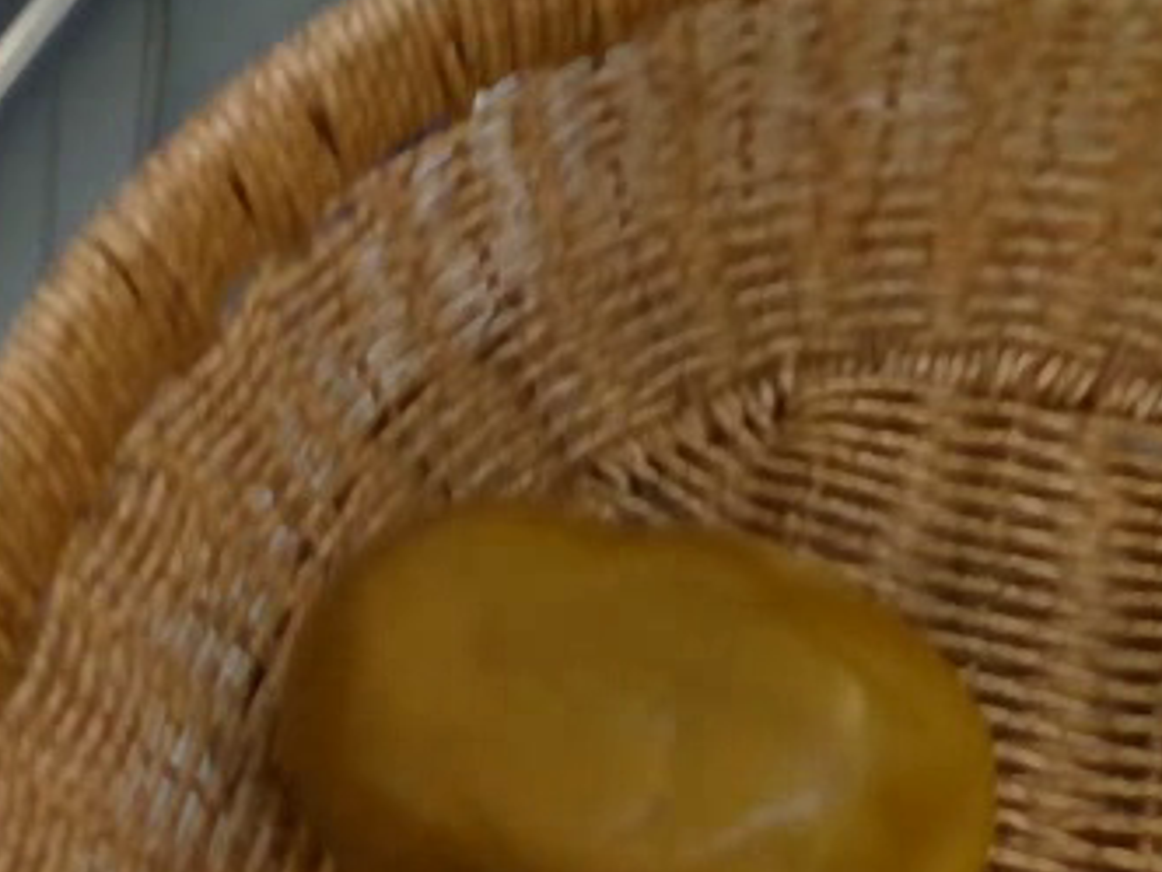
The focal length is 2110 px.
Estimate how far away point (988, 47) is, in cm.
30.9
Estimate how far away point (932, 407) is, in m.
0.324
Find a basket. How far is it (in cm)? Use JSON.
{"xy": [1128, 236], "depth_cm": 32.2}
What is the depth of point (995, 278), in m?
0.327
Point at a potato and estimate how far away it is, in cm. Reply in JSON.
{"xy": [670, 751], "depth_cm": 25.3}
